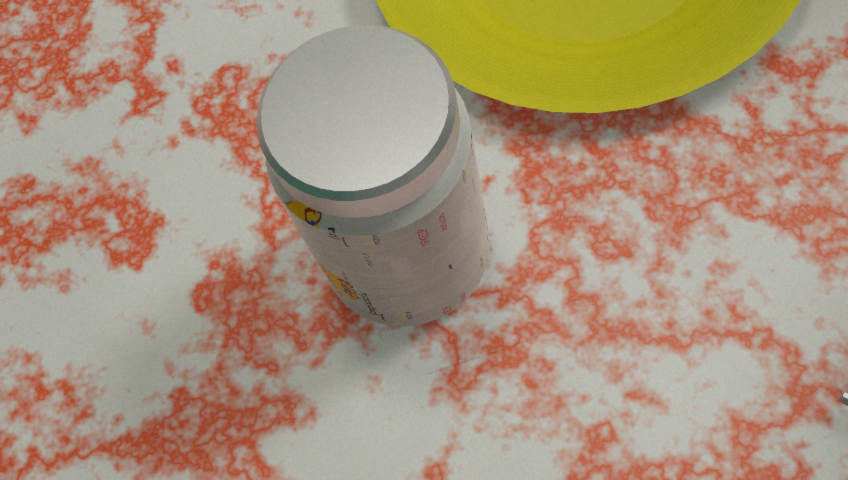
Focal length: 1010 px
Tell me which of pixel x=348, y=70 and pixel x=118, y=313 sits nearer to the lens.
pixel x=348, y=70
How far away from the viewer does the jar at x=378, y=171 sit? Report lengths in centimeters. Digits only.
27.5
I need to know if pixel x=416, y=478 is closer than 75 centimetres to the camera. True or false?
True.
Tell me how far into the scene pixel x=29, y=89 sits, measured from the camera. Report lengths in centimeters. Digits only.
43.6
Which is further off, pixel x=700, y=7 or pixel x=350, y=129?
pixel x=700, y=7
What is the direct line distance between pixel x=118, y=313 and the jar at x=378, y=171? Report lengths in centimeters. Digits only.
16.1
